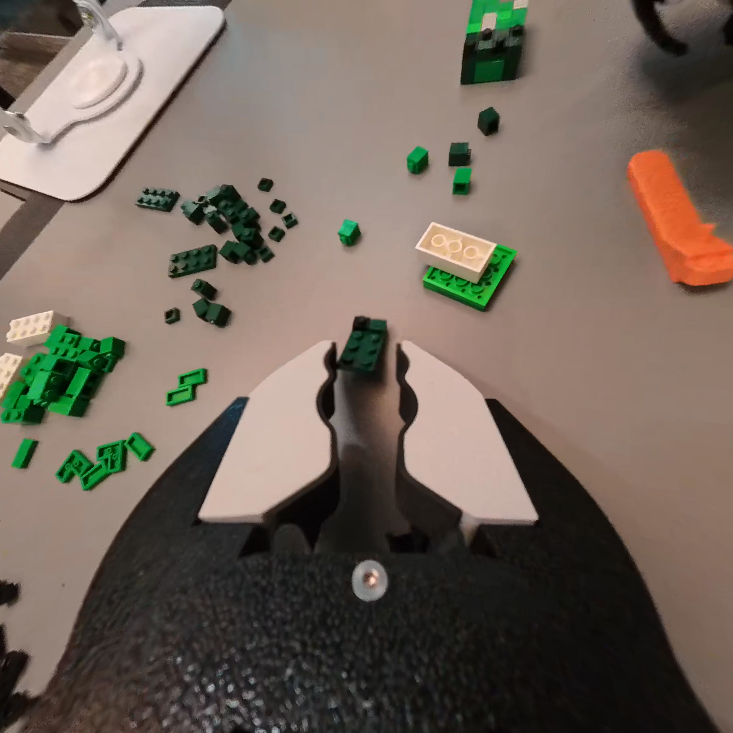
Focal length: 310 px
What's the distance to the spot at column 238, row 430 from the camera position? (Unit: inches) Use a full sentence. Measured from the camera, the spot at column 238, row 430 is 3.2 inches away.
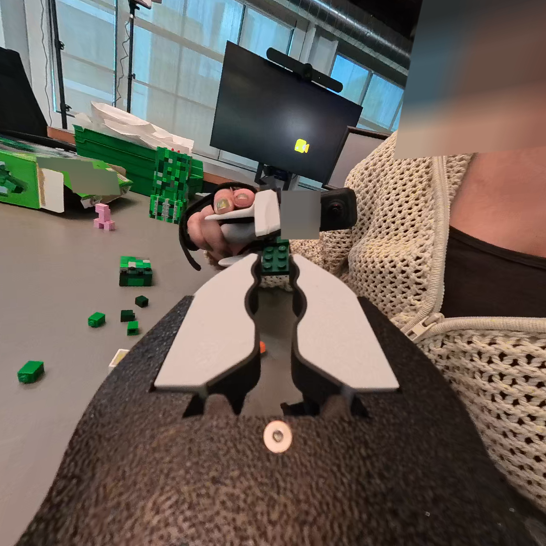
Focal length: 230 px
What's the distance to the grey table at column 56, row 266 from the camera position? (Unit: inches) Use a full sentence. Measured from the camera, the grey table at column 56, row 266 is 10.5 inches away.
